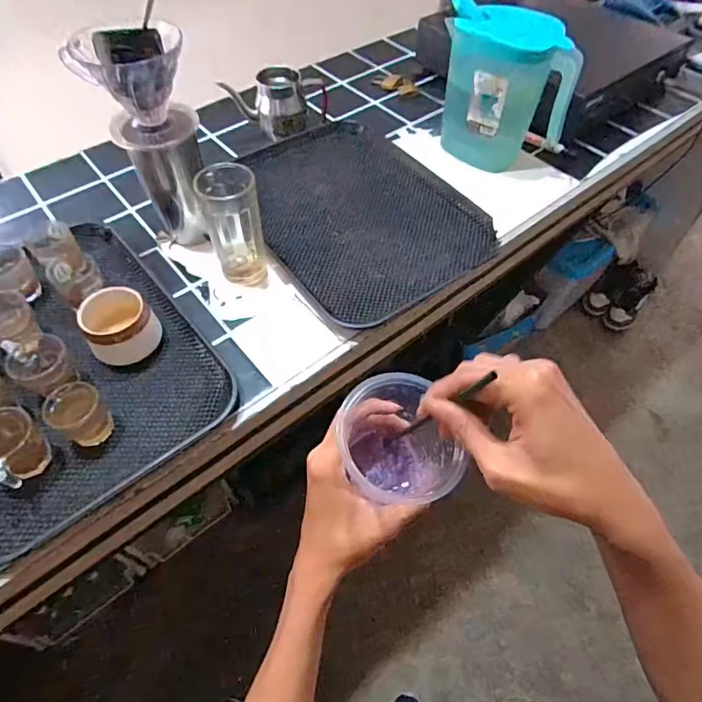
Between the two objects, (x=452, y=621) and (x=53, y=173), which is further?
(x=452, y=621)

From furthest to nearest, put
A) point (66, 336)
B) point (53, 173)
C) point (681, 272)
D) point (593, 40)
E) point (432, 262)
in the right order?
point (681, 272)
point (593, 40)
point (53, 173)
point (432, 262)
point (66, 336)

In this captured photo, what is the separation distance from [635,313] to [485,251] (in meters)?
1.355

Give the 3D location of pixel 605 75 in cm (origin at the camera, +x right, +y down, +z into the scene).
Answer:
(55.2, -59.8, 102.2)

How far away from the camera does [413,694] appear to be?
1139mm

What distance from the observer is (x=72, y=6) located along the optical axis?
153.4cm

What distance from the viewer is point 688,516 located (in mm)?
1413

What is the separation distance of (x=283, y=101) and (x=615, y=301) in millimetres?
1475

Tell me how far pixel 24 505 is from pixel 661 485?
5.491 feet

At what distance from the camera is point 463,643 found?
1.187 m

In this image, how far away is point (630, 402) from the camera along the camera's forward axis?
5.255ft

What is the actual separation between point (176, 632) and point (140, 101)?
1255 millimetres

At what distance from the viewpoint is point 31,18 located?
1504mm

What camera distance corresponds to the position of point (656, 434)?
1.531 m

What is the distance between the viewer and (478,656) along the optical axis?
3.837 ft

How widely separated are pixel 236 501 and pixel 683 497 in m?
1.333

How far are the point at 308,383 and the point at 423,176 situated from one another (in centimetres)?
39.3

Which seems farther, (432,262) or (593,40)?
(593,40)

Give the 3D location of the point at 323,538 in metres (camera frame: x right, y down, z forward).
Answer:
(-0.021, 0.141, 0.354)

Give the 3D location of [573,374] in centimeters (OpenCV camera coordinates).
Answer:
(84.1, 8.8, 178.5)

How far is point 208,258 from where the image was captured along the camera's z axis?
26.20 inches

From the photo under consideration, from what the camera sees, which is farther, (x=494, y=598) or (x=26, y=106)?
(x=26, y=106)

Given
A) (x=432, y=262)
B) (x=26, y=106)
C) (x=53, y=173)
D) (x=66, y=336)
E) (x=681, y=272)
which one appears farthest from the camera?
(x=681, y=272)
